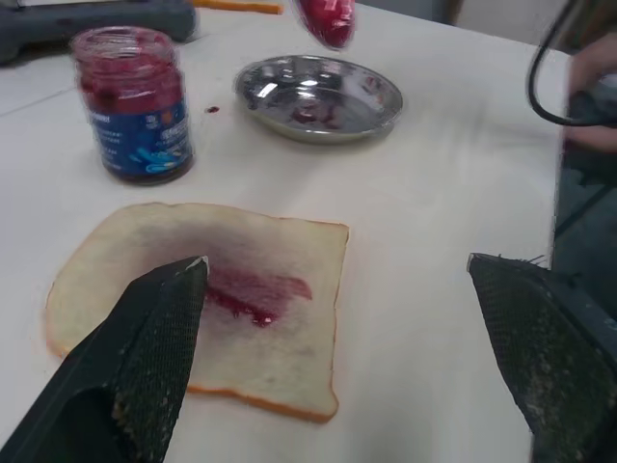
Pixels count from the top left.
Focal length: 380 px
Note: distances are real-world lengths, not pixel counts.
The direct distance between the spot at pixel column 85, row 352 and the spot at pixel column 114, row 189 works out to twenty-one centimetres.
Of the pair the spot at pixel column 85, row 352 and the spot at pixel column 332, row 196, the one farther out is the spot at pixel column 332, row 196.
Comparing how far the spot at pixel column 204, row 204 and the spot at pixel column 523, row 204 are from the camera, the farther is the spot at pixel column 523, row 204.
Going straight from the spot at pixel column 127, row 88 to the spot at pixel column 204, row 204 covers seven centimetres.
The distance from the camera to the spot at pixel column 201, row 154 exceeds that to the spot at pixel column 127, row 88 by eight centimetres.
